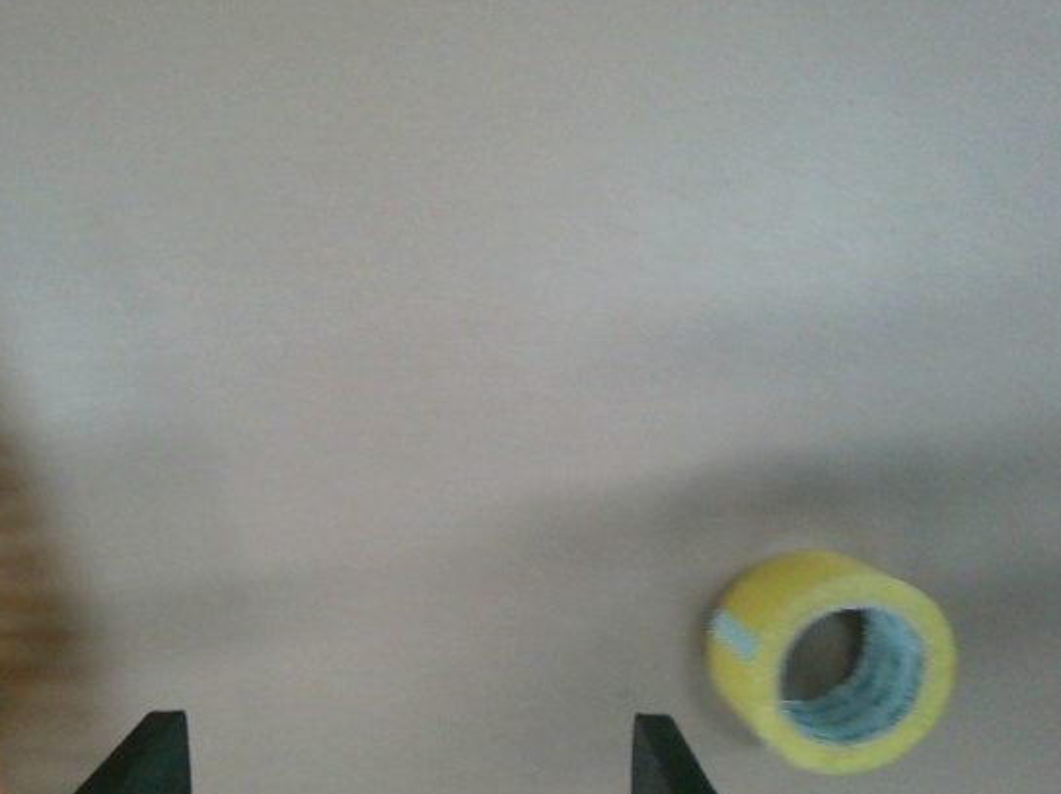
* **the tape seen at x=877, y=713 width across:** 12 centimeters
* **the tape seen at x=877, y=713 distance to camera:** 40 centimeters
